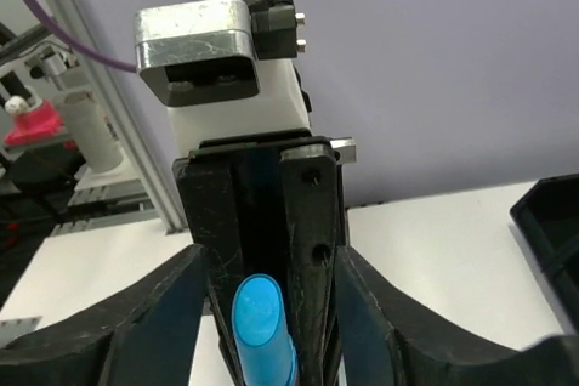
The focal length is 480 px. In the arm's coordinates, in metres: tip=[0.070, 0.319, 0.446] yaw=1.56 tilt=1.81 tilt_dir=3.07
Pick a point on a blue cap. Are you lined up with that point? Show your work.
Blue cap: pixel (265, 344)
Going straight down, the gripper lands at: (307, 366)
Offset right in the image: about -0.002 m
Offset up in the image: about -0.026 m (as if seen from straight overhead; perspective puts the point's pixel above the landing spot)
Image right, in the arm's axes = (cos(yaw), sin(yaw)) = (cos(1.56), sin(1.56)) = (0.011, 1.000)
Image up, in the arm's axes = (-sin(yaw), cos(yaw)) = (-1.000, 0.011)
Move = offset right * image right + offset up * image up = -0.002 * (0.011, 1.000) + (-0.026) * (-1.000, 0.011) = (0.026, -0.002) m
New position = tip + move = (0.070, 0.319) + (0.026, -0.002) = (0.096, 0.317) m
Distance to move = sqrt(0.026^2 + (-0.002)^2) = 0.026 m
Lined up (within 0.02 m)? 0.026 >= 0.02, so no
